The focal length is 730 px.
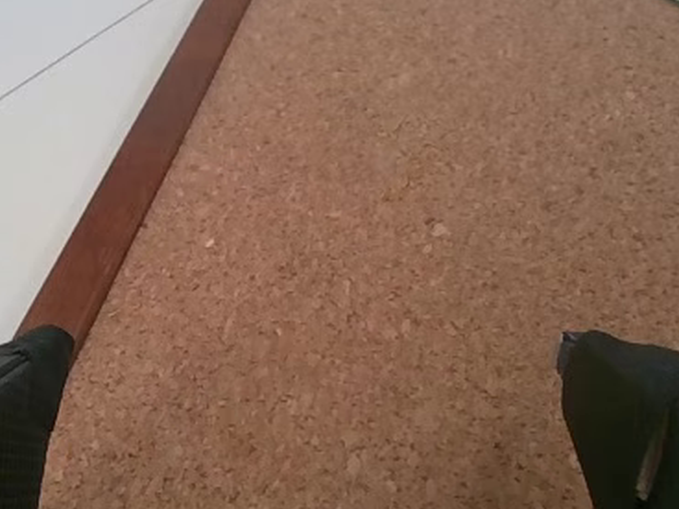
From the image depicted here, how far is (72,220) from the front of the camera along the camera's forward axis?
20.9 centimetres

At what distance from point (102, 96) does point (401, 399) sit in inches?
6.51

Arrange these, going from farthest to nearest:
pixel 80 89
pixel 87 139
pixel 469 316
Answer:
pixel 80 89
pixel 87 139
pixel 469 316

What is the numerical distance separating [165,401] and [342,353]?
40mm

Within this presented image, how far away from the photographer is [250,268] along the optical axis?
0.179 m

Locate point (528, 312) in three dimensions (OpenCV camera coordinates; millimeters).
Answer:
(41, 13, 164)

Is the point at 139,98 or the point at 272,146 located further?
the point at 139,98

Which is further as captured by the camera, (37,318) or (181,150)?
(181,150)

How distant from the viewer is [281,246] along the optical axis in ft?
0.602

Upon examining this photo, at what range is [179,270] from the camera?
7.10 inches

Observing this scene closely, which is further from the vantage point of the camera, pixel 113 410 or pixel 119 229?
pixel 119 229

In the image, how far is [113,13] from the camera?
296 mm

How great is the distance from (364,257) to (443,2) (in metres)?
0.121

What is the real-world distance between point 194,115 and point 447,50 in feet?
0.270

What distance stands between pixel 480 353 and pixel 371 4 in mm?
152

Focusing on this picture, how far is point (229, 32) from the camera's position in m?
0.256

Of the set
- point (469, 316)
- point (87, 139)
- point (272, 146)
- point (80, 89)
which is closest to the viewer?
point (469, 316)

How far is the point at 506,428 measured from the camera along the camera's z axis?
0.474ft

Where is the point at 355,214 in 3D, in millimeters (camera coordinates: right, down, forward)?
(3, -10, 189)

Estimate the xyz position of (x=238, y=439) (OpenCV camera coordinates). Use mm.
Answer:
(-21, 38, 146)

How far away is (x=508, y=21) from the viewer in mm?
246

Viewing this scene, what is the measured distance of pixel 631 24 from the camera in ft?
0.784

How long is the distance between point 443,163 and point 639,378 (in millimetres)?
123
